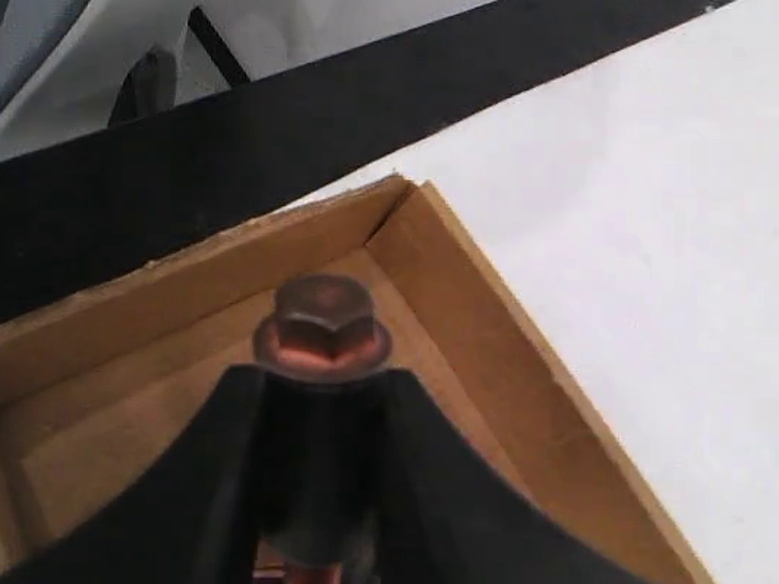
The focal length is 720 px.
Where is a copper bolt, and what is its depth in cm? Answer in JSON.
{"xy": [321, 337], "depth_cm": 10.2}
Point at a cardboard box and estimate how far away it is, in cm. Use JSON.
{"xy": [51, 407], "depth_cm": 19.9}
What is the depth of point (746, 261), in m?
0.311
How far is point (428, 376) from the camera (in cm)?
23.7
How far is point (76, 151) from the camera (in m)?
0.240
